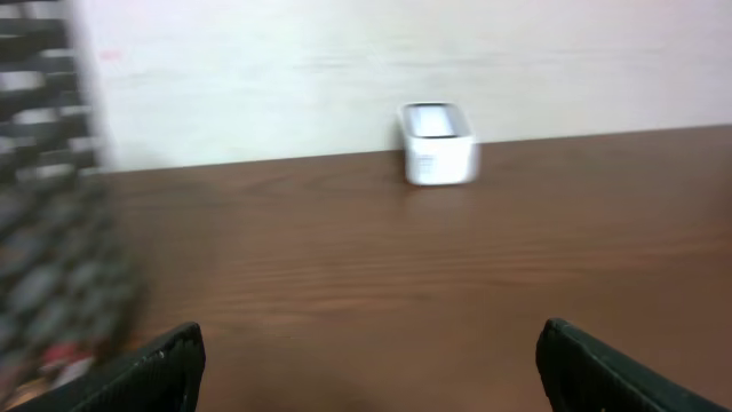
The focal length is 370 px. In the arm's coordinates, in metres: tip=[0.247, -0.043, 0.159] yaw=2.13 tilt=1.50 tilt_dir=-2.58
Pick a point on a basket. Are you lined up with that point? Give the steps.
Basket: at (52, 263)
Going straight down, the gripper lands: below the picture
Offset right in the picture ≈ -0.177 m
Offset up in the picture ≈ 0.096 m
Picture right, in the arm's axes = (cos(yaw), sin(yaw)) = (cos(2.13), sin(2.13)) = (-0.531, 0.848)
Picture up, in the arm's axes = (-sin(yaw), cos(yaw)) = (-0.848, -0.531)
Move = offset right · picture right + offset up · picture up = -0.177 · (-0.531, 0.848) + 0.096 · (-0.848, -0.531) = (0.013, -0.201) m
Goal = tip + move = (0.247, -0.043) + (0.013, -0.201) = (0.260, -0.244) m
Distance to move = √(0.013² + (-0.201)²) = 0.201 m
Lined up (within 0.02 m)? 0.201 ≥ 0.02, so no
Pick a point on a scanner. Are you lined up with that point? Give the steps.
Scanner: at (436, 159)
Going straight down, the gripper lands: below the picture
Offset right in the picture ≈ 0.094 m
Offset up in the picture ≈ 0.409 m
Picture right, in the arm's axes = (cos(yaw), sin(yaw)) = (cos(2.13), sin(2.13)) = (-0.531, 0.848)
Picture up, in the arm's axes = (-sin(yaw), cos(yaw)) = (-0.848, -0.531)
Move = offset right · picture right + offset up · picture up = 0.094 · (-0.531, 0.848) + 0.409 · (-0.848, -0.531) = (-0.397, -0.137) m
Goal = tip + move = (0.247, -0.043) + (-0.397, -0.137) = (-0.150, -0.180) m
Distance to move = √((-0.397)² + (-0.137)²) = 0.420 m
Lined up (within 0.02 m)? 0.420 ≥ 0.02, so no
